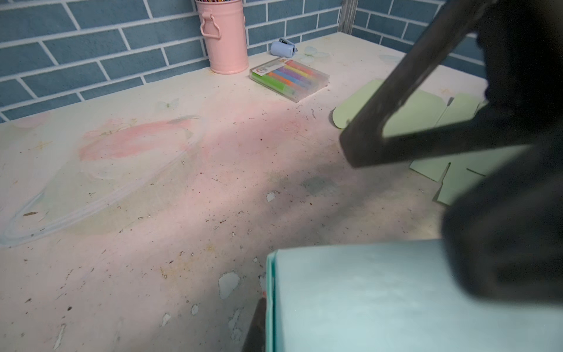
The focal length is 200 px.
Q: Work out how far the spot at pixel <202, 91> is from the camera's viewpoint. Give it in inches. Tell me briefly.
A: 16.1 in from the camera.
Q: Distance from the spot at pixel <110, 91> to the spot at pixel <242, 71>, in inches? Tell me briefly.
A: Approximately 11.6 in.
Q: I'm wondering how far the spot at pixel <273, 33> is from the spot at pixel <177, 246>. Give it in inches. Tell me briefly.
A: About 24.0 in, straight-line.
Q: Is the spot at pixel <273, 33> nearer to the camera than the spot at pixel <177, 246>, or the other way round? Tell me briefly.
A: The spot at pixel <177, 246> is the nearer one.
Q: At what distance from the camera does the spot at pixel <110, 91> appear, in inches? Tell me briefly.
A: Roughly 17.3 in from the viewpoint.
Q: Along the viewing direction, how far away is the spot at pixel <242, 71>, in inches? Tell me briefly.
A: Depth: 18.3 in.
